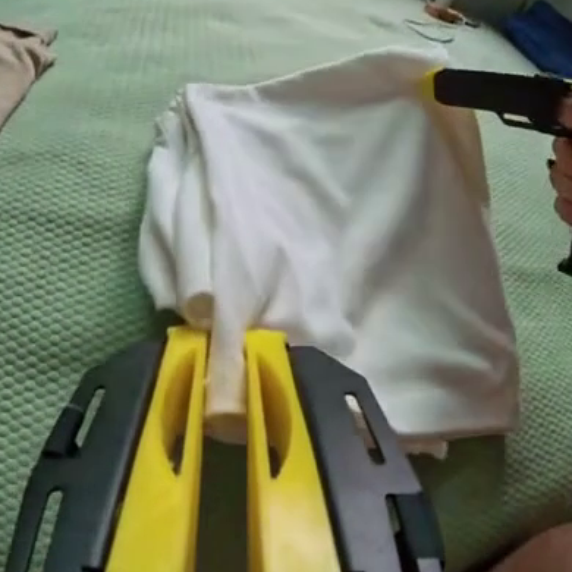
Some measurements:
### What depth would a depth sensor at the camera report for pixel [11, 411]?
0.217 m.

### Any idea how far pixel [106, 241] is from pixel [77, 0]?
0.547 m.

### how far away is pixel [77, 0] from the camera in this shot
0.547 m.

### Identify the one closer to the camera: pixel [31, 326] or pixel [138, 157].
Pixel [31, 326].

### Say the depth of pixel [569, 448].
0.327 m.

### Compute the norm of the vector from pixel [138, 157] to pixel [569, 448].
0.486 m.

